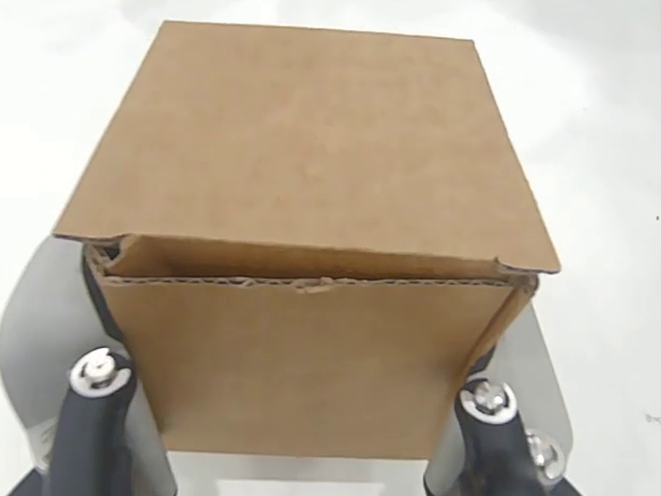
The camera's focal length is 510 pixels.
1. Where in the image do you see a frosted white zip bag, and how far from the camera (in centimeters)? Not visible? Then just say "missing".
missing
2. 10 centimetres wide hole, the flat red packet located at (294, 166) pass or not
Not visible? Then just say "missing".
missing
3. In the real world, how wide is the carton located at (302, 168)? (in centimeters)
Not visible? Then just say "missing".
8.6
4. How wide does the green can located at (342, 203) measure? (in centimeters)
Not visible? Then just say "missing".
missing
